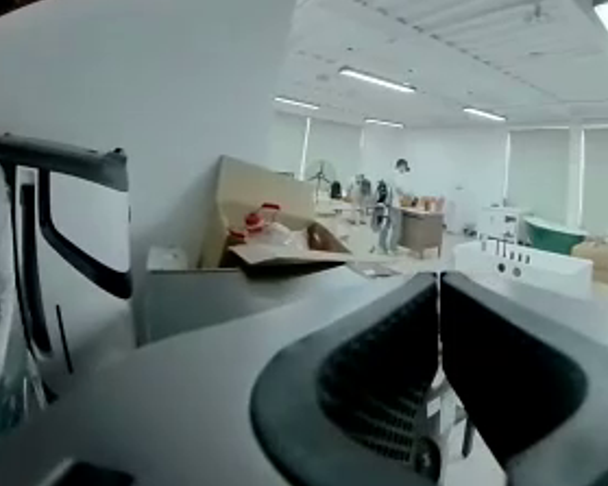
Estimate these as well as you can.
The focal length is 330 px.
Point (373, 79) and point (436, 129): which is further from the camera?
Answer:
I think point (436, 129).
Is point (203, 88) farther from the camera than point (378, 197), or is it the other way around?
Answer:
It's point (378, 197).
Which is nearer to the camera, would you say: point (391, 166) or point (301, 44)?
Answer:
Point (301, 44) is nearer the lens.
In this picture, how far from the camera is point (585, 120)? No need to be exact.
Answer:
3.8m or so.
What distance separates point (378, 197) from point (585, 120)? No need to be exact.
Answer:
approx 3.9m
Could you work out the distance between point (301, 44) and point (391, 166)? No need to be exact.
Answer:
It comes to 2.9m.
